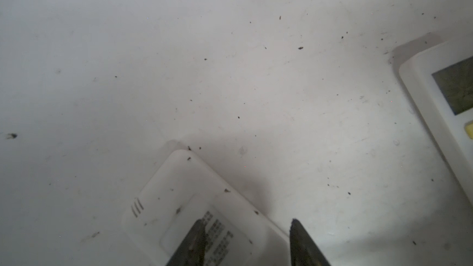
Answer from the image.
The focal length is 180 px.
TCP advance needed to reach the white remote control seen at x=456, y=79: 0.050 metres
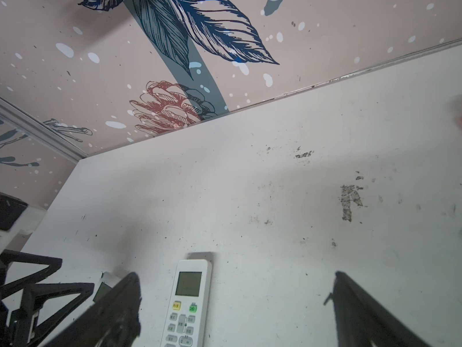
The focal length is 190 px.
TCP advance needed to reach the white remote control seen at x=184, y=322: 0.071 metres
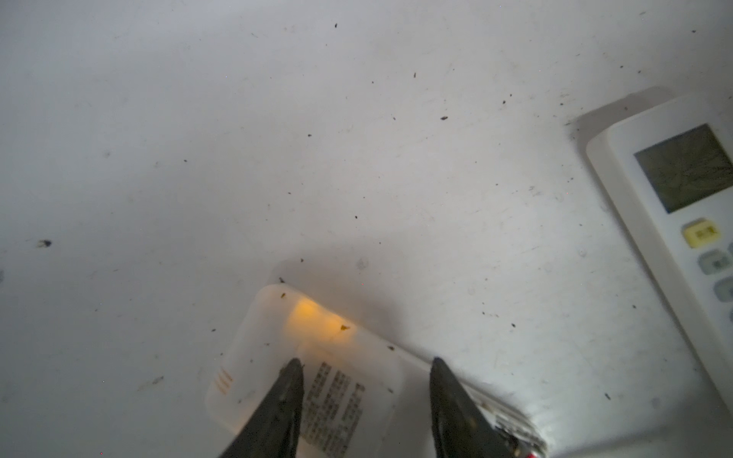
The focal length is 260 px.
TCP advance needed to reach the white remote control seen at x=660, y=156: 0.048 metres
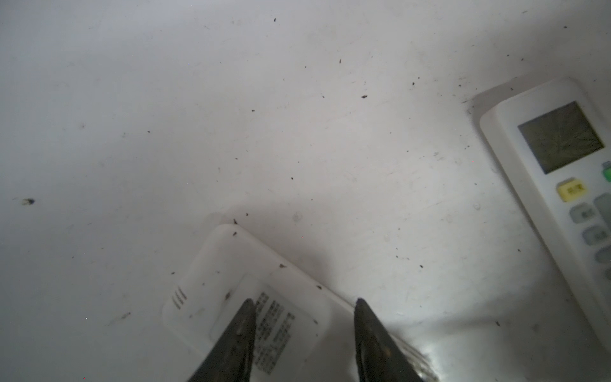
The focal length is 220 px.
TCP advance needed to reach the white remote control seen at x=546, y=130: 0.050 metres
